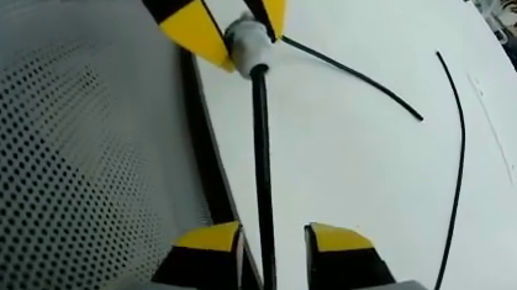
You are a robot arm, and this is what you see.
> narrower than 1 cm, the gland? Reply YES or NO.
NO
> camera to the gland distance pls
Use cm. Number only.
11.0
